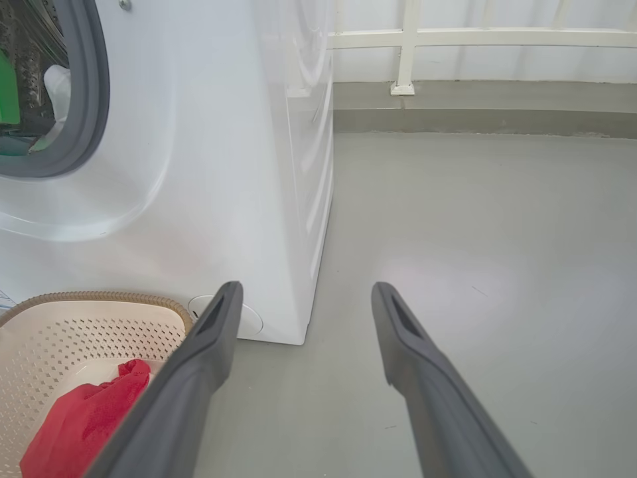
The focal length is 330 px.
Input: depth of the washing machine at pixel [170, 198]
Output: about 11.8 inches
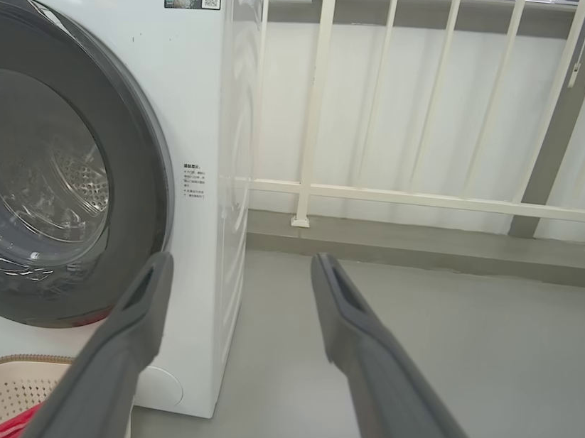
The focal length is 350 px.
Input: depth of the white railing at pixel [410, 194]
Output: about 54.3 inches
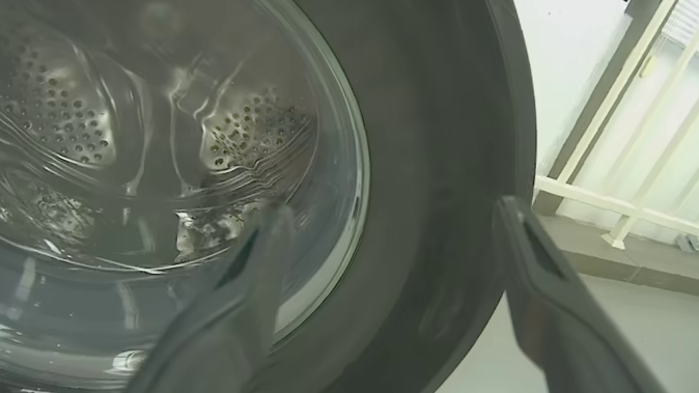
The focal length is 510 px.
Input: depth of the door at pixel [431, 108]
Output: about 11.5 inches
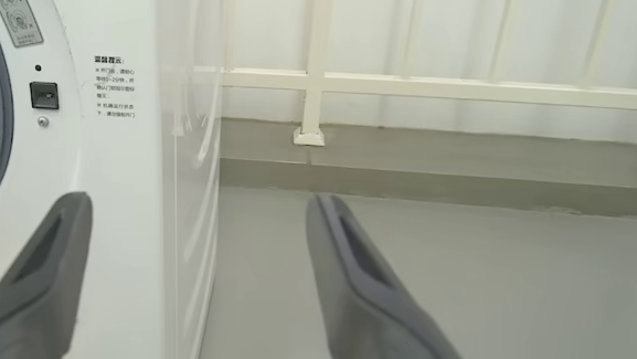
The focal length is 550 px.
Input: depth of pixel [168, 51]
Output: about 15.0 inches
